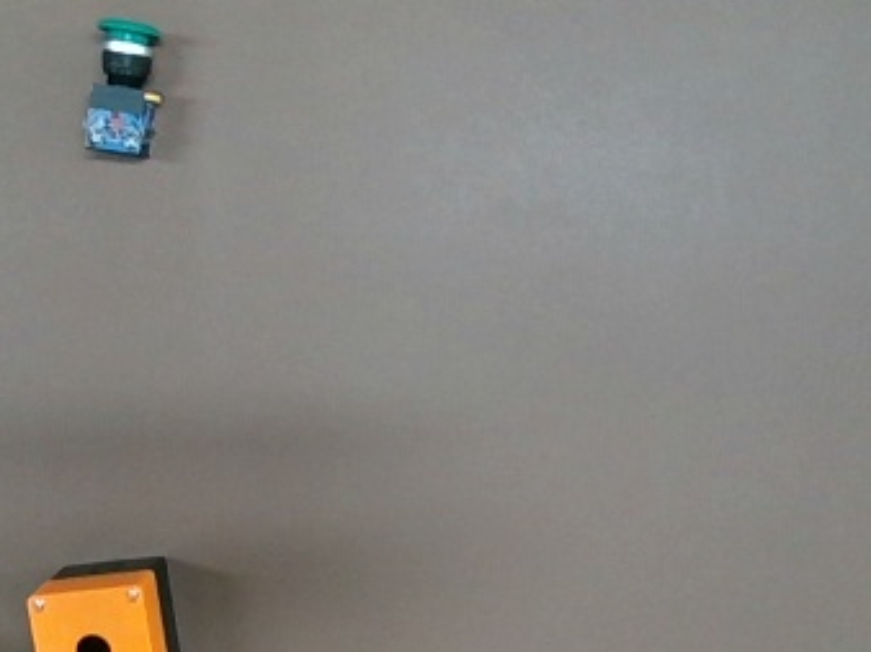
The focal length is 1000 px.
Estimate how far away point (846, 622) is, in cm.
66.2
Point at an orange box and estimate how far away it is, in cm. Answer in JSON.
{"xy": [104, 619], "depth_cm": 61.1}
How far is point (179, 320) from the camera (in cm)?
64.5
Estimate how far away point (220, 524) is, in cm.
66.3
